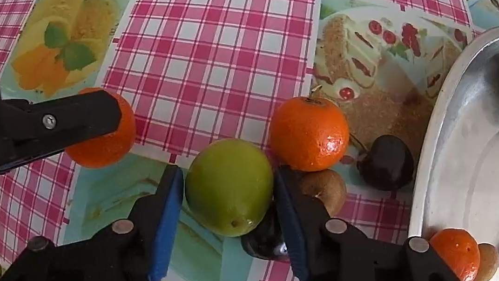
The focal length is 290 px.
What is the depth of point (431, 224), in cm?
11.8
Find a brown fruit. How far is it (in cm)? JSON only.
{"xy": [326, 184], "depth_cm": 11.8}
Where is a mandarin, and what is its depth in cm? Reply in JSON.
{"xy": [104, 150], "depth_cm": 12.3}
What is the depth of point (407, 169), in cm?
11.5
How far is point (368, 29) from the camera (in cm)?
16.0
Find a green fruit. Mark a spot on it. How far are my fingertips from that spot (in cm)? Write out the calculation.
Where the fingertips would meet: pixel (227, 178), depth ≈ 12.9 cm
Green fruit: pixel (230, 178), depth ≈ 10.3 cm
Forward = object depth - fingertip depth = 10.3 - 12.9 = -2.6 cm
Right of the fingertips ≈ 0.1 cm
Down from the fingertips ≈ -0.8 cm
Total distance = sqrt(forward^2 + right^2 + down^2) = sqrt((-2.6)^2 + 0.1^2 + (-0.8)^2) = 2.7 cm
